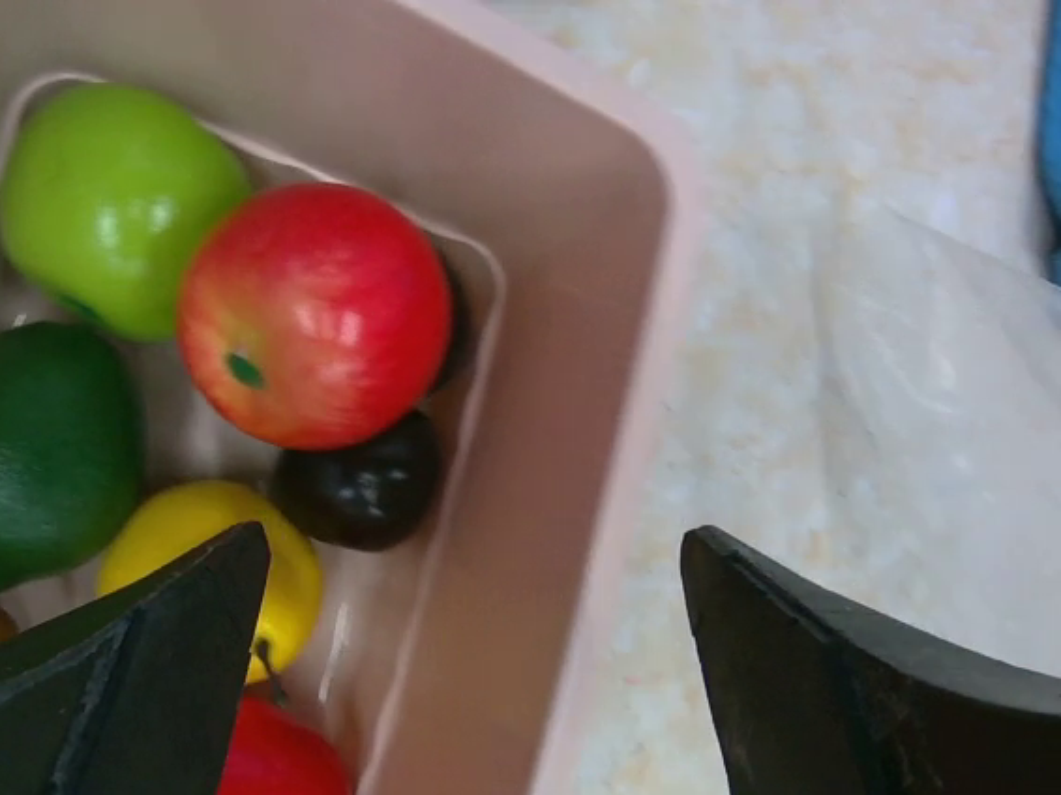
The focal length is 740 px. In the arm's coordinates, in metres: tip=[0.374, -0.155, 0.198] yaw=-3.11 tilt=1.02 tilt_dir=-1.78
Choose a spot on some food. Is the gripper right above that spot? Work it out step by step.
Food: at (278, 357)
Where the gripper would land: (354, 538)
Error right in the image ≈ -0.035 m
Error up in the image ≈ 0.049 m
Image right, in the arm's axes = (cos(yaw), sin(yaw)) = (cos(-3.11), sin(-3.11)) = (-1.000, -0.032)
Image up, in the arm's axes = (-sin(yaw), cos(yaw)) = (0.032, -1.000)
Move = error right · image right + error up · image up = -0.035 · (-1.000, -0.032) + 0.049 · (0.032, -1.000) = (0.037, -0.048) m
Goal = tip + move = (0.374, -0.155) + (0.037, -0.048) = (0.411, -0.203) m
Distance to move = √(0.037² + (-0.048)²) = 0.061 m
Lined up (within 0.02 m)? 0.061 ≥ 0.02, so no
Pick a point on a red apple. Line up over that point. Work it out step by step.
Red apple: at (313, 310)
Where the gripper would land: (354, 538)
Error right in the image ≈ -0.027 m
Error up in the image ≈ 0.061 m
Image right, in the arm's axes = (cos(yaw), sin(yaw)) = (cos(-3.11), sin(-3.11)) = (-1.000, -0.032)
Image up, in the arm's axes = (-sin(yaw), cos(yaw)) = (0.032, -1.000)
Move = error right · image right + error up · image up = -0.027 · (-1.000, -0.032) + 0.061 · (0.032, -1.000) = (0.029, -0.060) m
Goal = tip + move = (0.374, -0.155) + (0.029, -0.060) = (0.403, -0.215) m
Distance to move = √(0.029² + (-0.060)²) = 0.067 m
Lined up to begin with (within 0.02 m)? 0.067 ≥ 0.02, so no
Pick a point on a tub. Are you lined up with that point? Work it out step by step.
Tub: at (612, 282)
Where the gripper would land: (354, 538)
Error right in the image ≈ 0.062 m
Error up in the image ≈ 0.078 m
Image right, in the arm's axes = (cos(yaw), sin(yaw)) = (cos(-3.11), sin(-3.11)) = (-1.000, -0.032)
Image up, in the arm's axes = (-sin(yaw), cos(yaw)) = (0.032, -1.000)
Move = error right · image right + error up · image up = 0.062 · (-1.000, -0.032) + 0.078 · (0.032, -1.000) = (-0.060, -0.080) m
Goal = tip + move = (0.374, -0.155) + (-0.060, -0.080) = (0.314, -0.235) m
Distance to move = √((-0.060)² + (-0.080)²) = 0.100 m
Lined up (within 0.02 m)? 0.100 ≥ 0.02, so no
